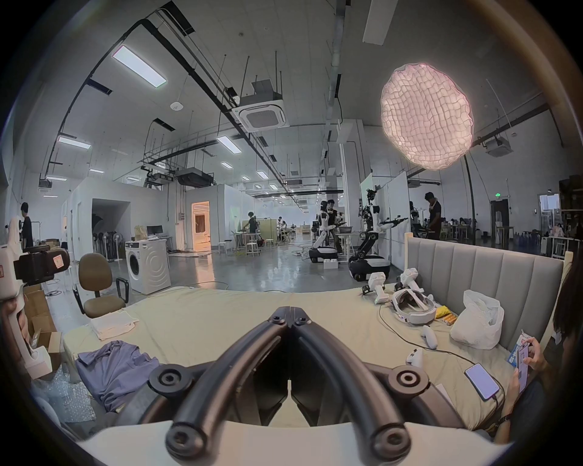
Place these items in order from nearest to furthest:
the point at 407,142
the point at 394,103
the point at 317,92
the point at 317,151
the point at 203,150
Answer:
the point at 394,103, the point at 407,142, the point at 317,92, the point at 203,150, the point at 317,151

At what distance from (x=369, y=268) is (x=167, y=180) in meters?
8.06

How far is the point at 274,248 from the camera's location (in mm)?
6704

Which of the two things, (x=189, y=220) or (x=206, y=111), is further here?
(x=189, y=220)

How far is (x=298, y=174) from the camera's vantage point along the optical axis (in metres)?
8.18

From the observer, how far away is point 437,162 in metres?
0.93

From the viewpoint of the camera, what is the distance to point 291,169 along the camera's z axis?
817.1 centimetres

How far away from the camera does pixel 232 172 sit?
784.8 centimetres

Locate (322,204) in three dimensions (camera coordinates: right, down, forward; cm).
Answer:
(79.0, -73.1, 437.5)

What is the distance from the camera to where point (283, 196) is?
301.76 inches

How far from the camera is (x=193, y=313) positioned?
0.83 meters

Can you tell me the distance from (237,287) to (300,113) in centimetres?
609.3

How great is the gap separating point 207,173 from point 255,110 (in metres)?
5.40

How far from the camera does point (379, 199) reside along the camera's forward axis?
3810 millimetres

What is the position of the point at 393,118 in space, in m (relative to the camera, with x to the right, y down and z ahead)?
(0.848, -0.953, 1.063)

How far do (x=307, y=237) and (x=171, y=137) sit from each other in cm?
746.2

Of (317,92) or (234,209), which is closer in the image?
(317,92)

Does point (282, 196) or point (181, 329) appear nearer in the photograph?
point (181, 329)

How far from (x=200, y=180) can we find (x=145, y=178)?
2.68m

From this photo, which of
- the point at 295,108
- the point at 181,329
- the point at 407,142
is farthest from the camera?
the point at 295,108

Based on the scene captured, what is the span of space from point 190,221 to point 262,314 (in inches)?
301.45

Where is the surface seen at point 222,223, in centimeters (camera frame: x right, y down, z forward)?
(-296.0, -41.5, 694.8)

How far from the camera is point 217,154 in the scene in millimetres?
7105
